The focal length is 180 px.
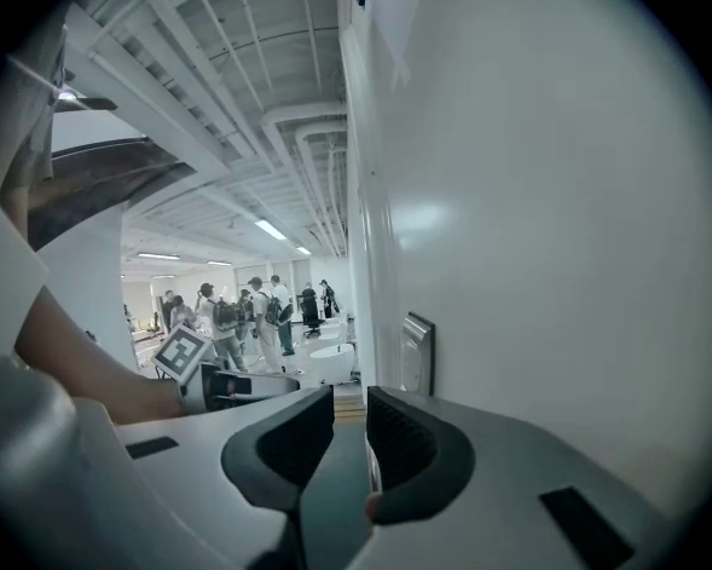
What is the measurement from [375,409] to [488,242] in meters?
0.109

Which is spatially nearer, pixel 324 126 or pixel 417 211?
pixel 417 211

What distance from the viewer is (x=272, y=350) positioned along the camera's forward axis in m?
2.910

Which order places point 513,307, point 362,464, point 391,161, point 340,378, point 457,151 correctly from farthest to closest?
point 340,378, point 362,464, point 391,161, point 457,151, point 513,307

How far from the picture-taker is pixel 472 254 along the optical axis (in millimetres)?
99

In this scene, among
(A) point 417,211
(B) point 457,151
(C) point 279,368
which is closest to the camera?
(B) point 457,151

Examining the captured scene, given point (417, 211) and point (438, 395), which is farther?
point (417, 211)

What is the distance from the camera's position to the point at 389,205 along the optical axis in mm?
279

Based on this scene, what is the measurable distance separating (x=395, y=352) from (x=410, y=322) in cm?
10.5

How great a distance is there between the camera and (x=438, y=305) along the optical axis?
152mm

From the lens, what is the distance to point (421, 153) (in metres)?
0.142

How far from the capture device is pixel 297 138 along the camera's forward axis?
1063mm

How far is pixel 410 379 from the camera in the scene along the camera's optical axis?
0.206 m

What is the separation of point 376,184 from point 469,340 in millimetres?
303

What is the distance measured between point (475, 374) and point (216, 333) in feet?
10.685

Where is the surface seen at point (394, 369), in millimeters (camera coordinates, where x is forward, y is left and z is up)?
(306, -71, -152)

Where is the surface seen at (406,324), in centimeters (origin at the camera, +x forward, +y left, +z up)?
(22.9, -6.6, -5.1)

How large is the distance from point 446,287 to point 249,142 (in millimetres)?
1682

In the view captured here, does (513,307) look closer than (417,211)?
Yes

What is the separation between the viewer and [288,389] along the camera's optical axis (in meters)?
0.197

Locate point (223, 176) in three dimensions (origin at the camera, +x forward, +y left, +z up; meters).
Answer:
(1.407, 1.283, 1.087)

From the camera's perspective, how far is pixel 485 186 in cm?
7.8

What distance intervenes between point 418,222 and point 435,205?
4.0cm
